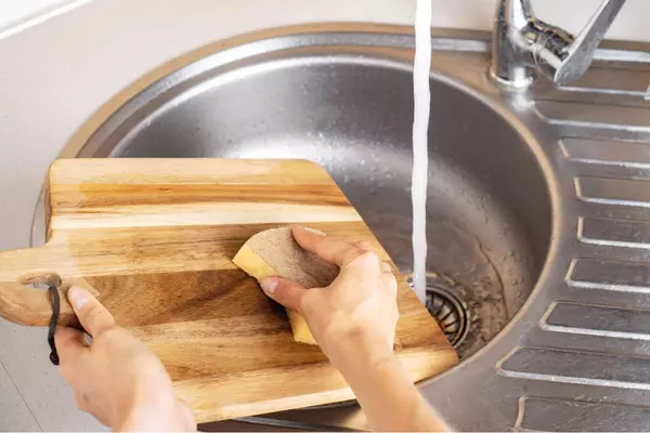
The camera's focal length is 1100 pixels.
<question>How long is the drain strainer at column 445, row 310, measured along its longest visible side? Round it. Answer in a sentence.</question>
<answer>It's about 8 cm long.</answer>
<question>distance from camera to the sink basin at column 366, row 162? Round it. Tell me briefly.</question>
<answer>112 cm from the camera.</answer>
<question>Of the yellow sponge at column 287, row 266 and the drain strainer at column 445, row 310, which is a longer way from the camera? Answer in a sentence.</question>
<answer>The drain strainer is the farther one.</answer>
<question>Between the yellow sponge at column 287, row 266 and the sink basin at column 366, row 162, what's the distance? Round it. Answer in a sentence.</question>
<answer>I get 33 cm.</answer>
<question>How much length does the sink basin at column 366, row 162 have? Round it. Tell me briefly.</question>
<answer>Probably 40 cm.</answer>
